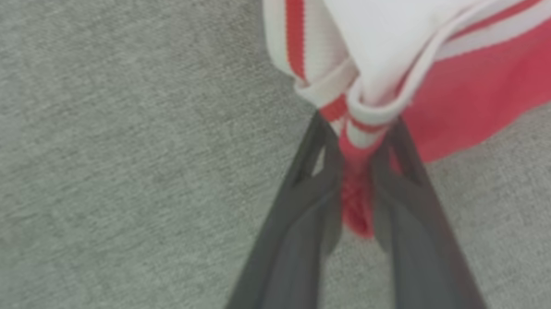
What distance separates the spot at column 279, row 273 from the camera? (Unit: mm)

69

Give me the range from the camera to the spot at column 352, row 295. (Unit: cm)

14.8

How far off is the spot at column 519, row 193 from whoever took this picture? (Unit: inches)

5.4

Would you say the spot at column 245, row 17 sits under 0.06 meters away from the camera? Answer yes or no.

No

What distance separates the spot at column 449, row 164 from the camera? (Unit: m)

0.136

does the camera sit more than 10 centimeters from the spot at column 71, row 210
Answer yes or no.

Yes

